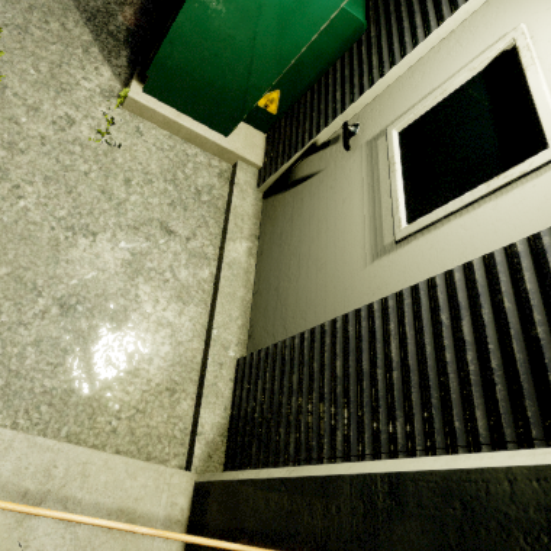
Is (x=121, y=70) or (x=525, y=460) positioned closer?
(x=525, y=460)

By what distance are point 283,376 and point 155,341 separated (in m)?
0.87

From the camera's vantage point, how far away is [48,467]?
2.17m

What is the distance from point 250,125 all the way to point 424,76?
172 cm

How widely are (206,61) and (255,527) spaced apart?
9.53ft

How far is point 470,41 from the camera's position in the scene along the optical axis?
2.55 metres

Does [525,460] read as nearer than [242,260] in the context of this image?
Yes

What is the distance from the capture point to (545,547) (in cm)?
123

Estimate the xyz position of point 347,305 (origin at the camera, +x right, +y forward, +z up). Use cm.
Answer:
(36, 257, -15)

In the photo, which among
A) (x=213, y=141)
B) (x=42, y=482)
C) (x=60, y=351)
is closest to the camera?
(x=42, y=482)

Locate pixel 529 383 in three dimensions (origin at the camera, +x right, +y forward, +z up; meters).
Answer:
(0.78, 1.62, -0.34)

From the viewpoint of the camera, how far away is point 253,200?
385 cm

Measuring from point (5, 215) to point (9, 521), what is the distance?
168 centimetres

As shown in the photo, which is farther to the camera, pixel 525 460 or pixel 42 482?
pixel 42 482

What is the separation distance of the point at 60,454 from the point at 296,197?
2279 mm

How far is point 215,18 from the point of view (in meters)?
2.96

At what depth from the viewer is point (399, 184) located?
2.58 m

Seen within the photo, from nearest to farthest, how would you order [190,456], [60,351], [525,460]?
[525,460] → [60,351] → [190,456]

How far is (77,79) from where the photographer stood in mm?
3323

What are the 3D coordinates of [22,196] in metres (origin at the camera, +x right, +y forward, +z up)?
(-1.61, 2.72, 0.50)

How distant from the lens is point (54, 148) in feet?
9.79

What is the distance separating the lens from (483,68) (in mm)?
2434

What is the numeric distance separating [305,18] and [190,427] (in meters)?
2.68
